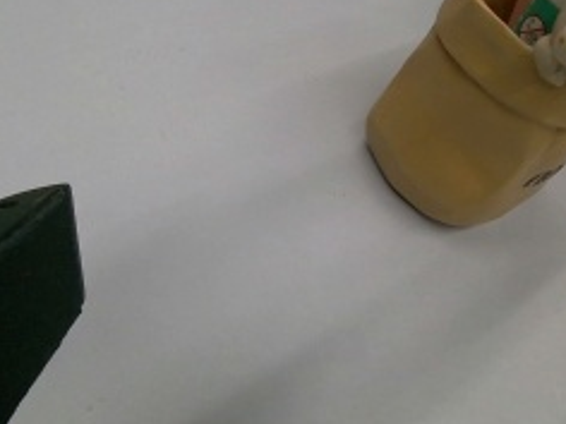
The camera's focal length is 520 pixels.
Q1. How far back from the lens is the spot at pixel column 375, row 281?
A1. Approximately 18.5 centimeters.

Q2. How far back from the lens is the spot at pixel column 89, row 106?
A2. Approximately 20.0 centimeters.

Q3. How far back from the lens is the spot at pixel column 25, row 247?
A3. Approximately 7.4 centimeters.

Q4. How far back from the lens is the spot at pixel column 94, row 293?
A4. Approximately 16.3 centimeters.

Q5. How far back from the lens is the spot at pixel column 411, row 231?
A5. Approximately 20.0 centimeters.

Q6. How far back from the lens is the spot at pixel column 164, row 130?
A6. Approximately 20.1 centimeters.

